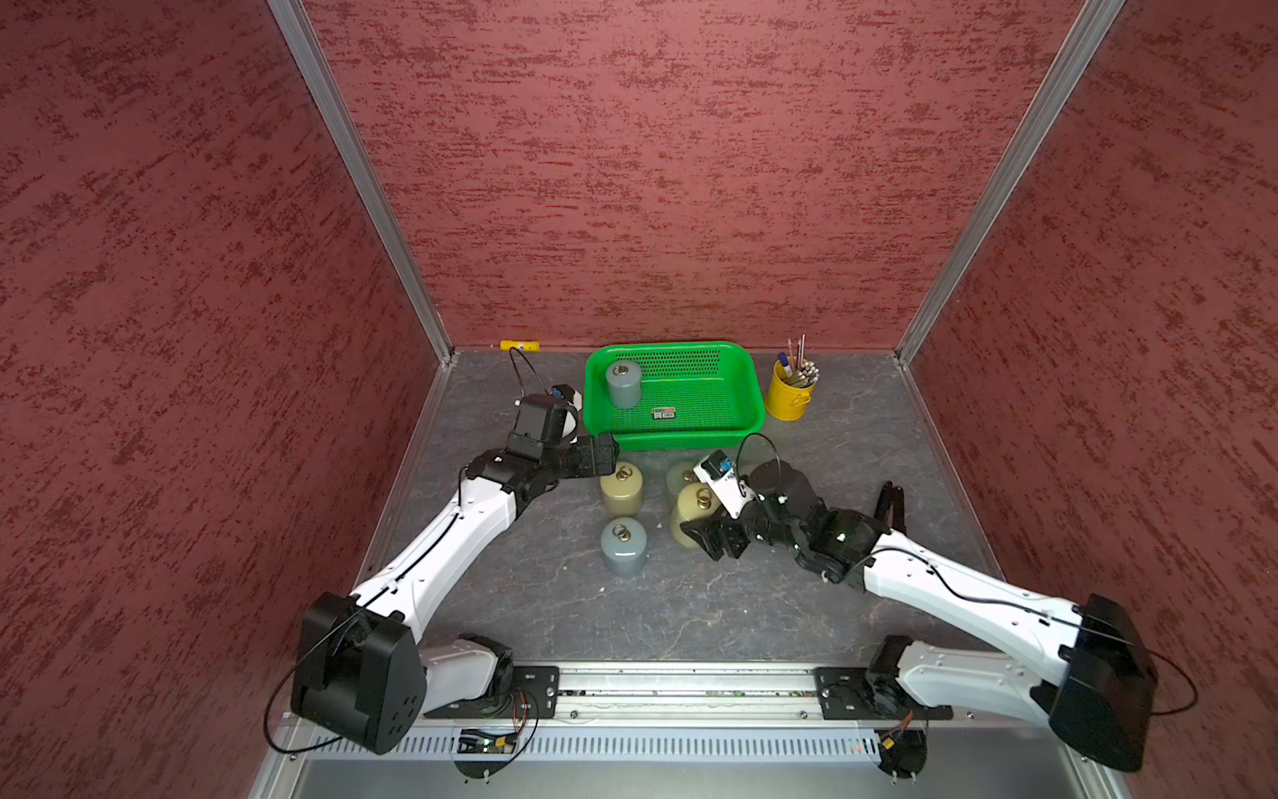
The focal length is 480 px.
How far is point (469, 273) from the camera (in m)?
1.095
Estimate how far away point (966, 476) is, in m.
1.045
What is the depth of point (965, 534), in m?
0.947
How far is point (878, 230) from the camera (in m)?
1.007
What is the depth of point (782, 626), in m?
0.826
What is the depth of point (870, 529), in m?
0.565
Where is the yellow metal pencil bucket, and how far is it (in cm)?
(787, 401), 104.8 cm
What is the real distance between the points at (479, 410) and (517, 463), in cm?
58.0
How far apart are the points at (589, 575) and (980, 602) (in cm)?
61.1
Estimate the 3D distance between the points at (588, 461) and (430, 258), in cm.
64.4
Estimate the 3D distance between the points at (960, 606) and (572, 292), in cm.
93.9
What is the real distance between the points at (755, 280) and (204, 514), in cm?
102.7
